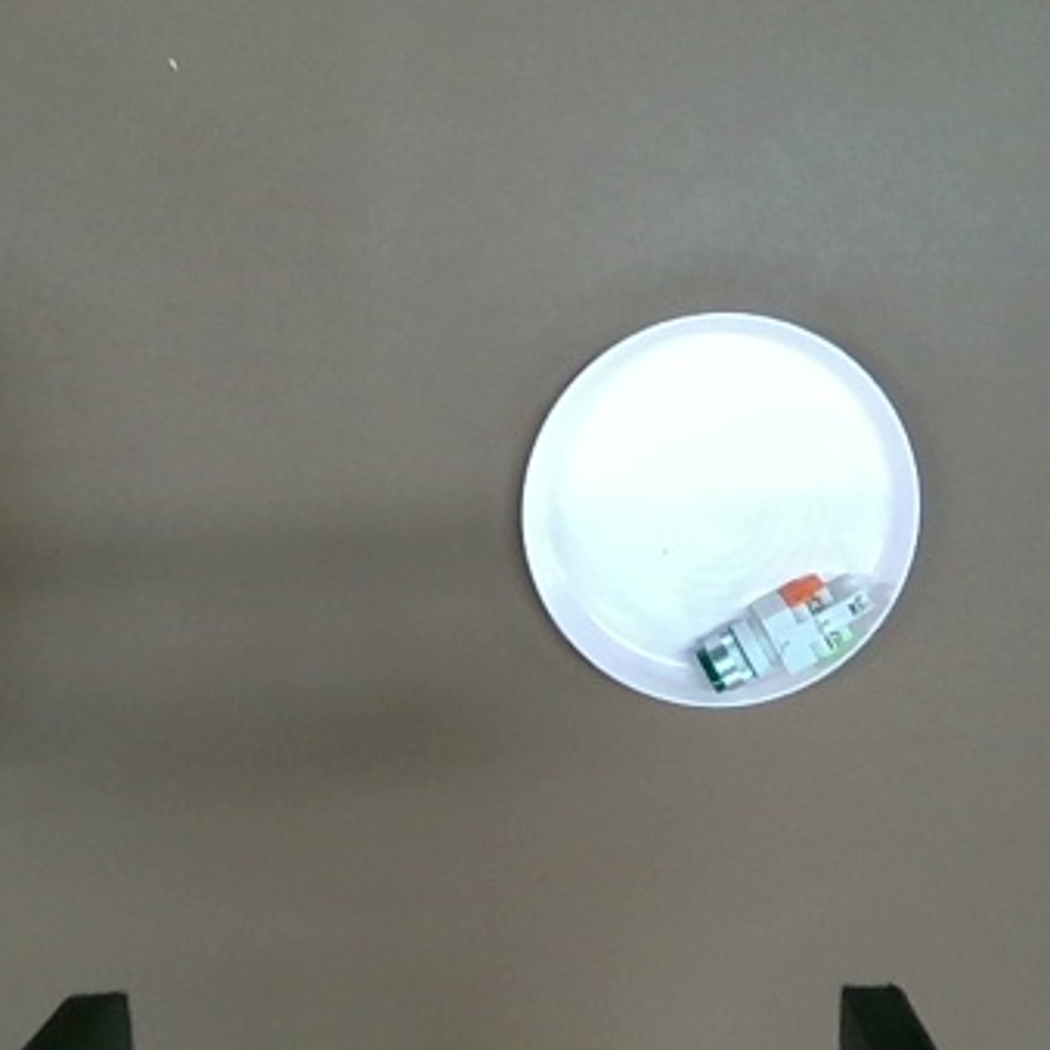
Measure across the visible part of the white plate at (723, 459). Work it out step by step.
True size ≈ 18.3 cm
Edges: (525, 509), (918, 509)
Size in pixels = 918 - 525 = 393 px
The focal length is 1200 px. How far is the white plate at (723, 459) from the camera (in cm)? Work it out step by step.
Distance from the camera = focal length × true size / size in pixels = 1200 × 18.3 / 393 = 55.9 cm
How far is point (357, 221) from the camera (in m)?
0.55
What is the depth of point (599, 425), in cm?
56.2
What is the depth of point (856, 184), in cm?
54.4
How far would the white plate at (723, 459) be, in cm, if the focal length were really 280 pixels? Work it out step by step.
Distance from the camera = focal length × true size / size in pixels = 280 × 18.3 / 393 = 13.0 cm
